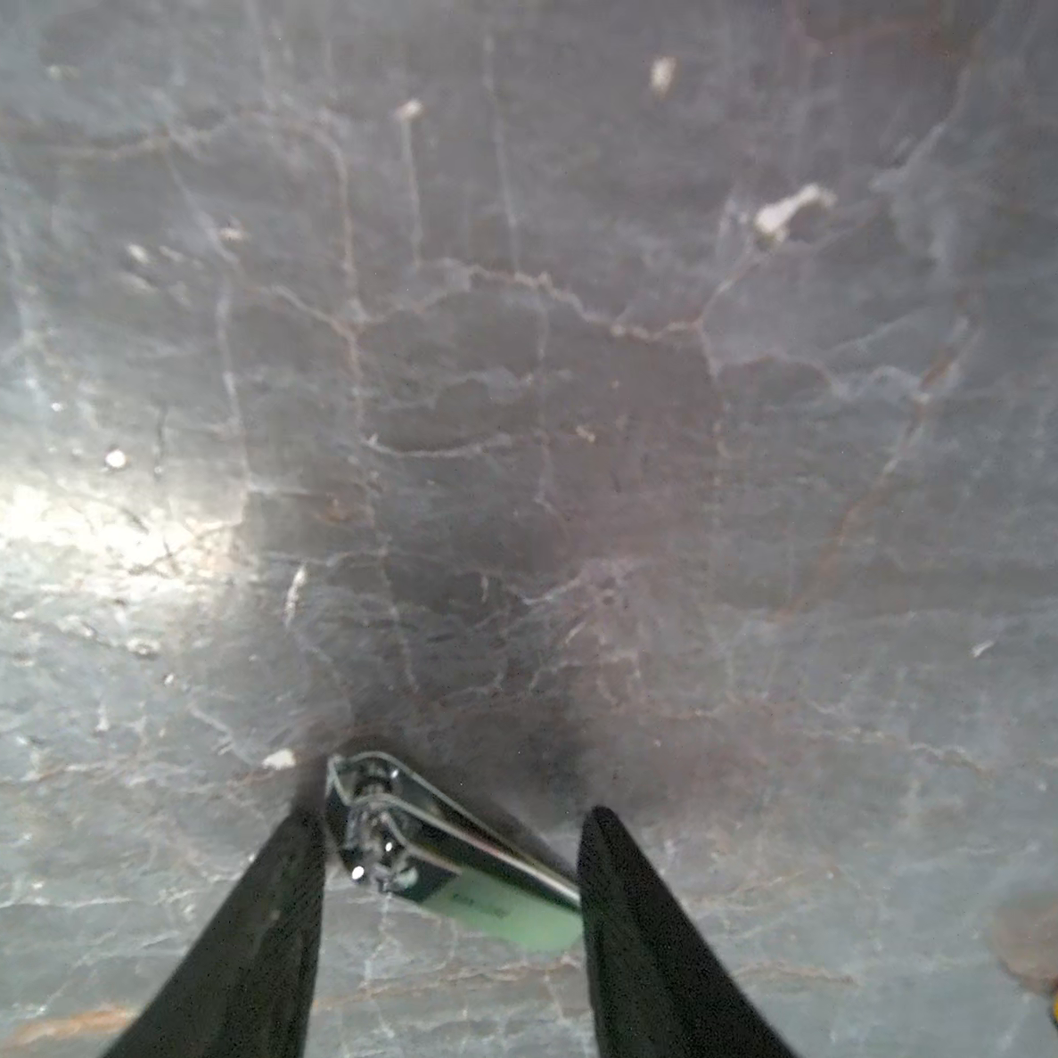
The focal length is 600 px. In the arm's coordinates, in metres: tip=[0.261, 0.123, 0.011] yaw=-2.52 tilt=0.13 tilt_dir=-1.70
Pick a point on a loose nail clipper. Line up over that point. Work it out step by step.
Loose nail clipper: at (447, 877)
Spot straight below the gripper: (458, 863)
Offset right in the picture ≈ -0.003 m
Offset up in the picture ≈ 0.000 m
Picture right, in the arm's axes = (cos(yaw), sin(yaw)) = (cos(-2.52), sin(-2.52)) = (-0.813, -0.582)
Picture up, in the arm's axes = (-sin(yaw), cos(yaw)) = (0.582, -0.813)
Move = offset right * picture right + offset up * picture up = -0.003 * (-0.813, -0.582) + 0.000 * (0.582, -0.813) = (0.002, 0.002) m
Goal = tip + move = (0.261, 0.123) + (0.002, 0.002) = (0.263, 0.125) m
Length of the move = sqrt(0.002^2 + 0.002^2) = 0.003 m
Already lined up (within 0.02 m)? 0.003 < 0.02, so yes
